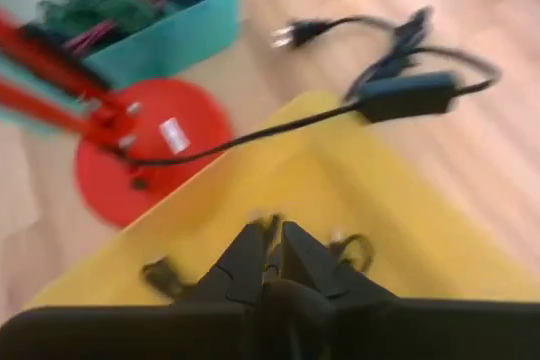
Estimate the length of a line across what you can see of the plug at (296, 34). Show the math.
Actual size ≈ 4.9 cm
Endpoints: (272, 34), (320, 34)
Size in the image = 320 - 272 = 48 px
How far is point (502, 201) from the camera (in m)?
0.239
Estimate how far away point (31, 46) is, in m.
0.148
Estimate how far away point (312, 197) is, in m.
0.263
